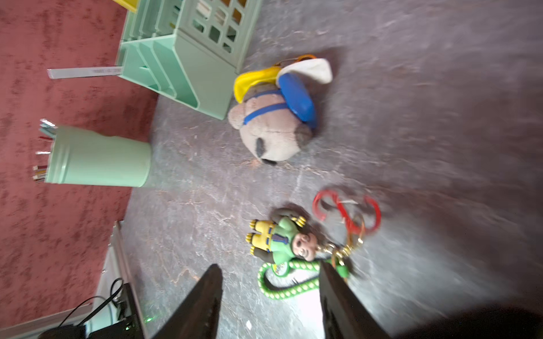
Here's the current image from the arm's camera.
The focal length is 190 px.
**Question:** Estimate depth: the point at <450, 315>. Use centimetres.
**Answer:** 11.3 centimetres

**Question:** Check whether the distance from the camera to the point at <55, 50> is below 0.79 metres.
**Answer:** Yes

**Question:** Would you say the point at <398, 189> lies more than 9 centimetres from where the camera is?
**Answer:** Yes

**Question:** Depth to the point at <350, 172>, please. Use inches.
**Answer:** 6.2 inches

